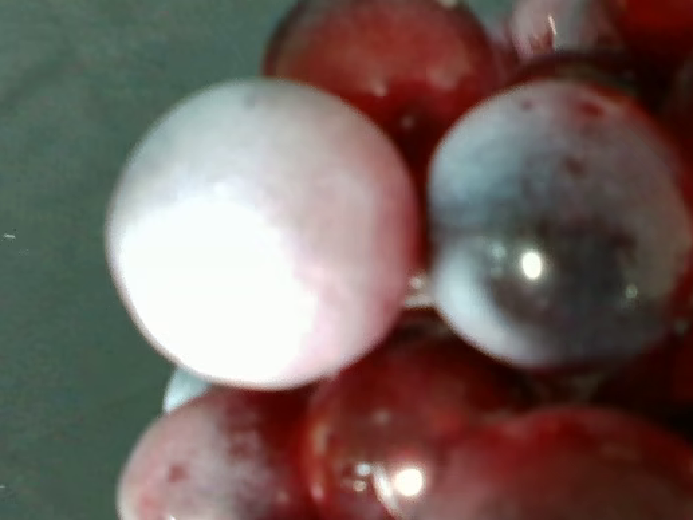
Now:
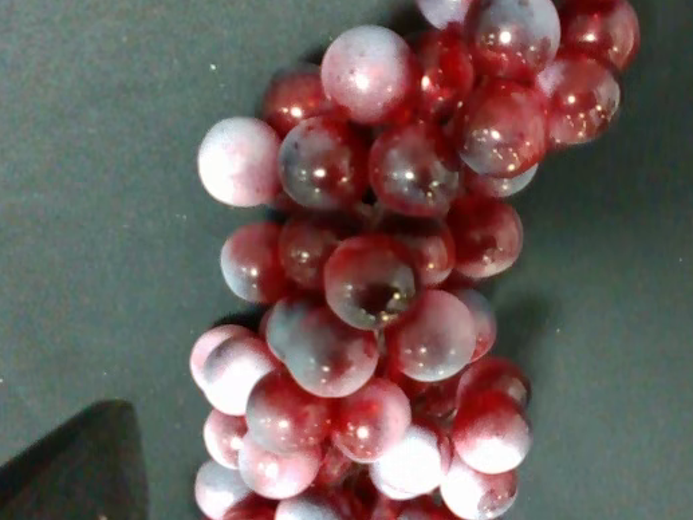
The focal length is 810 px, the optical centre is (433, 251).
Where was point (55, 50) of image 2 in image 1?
out of view
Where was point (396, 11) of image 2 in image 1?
out of view
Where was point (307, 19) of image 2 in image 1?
out of view
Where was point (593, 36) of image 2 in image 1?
out of view
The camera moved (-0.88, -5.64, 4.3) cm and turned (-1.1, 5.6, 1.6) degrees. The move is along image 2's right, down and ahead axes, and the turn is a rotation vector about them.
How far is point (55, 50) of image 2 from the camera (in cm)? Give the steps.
In image 1: out of view, so can't triangulate
Depth ≈ 17.7 cm
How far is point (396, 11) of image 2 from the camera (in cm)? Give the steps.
In image 1: out of view, so can't triangulate
Depth ≈ 18.7 cm
